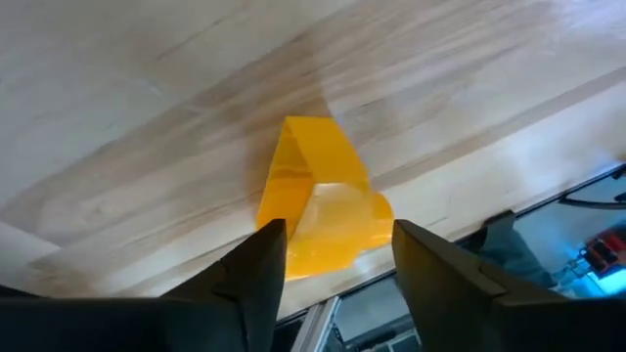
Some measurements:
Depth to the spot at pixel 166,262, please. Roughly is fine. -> around 15 centimetres
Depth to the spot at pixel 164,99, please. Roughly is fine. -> around 9 centimetres
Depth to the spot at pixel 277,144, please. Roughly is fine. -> around 12 centimetres
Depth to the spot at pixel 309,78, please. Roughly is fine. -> around 10 centimetres
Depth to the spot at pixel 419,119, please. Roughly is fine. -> around 13 centimetres
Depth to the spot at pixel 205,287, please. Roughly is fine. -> around 6 centimetres
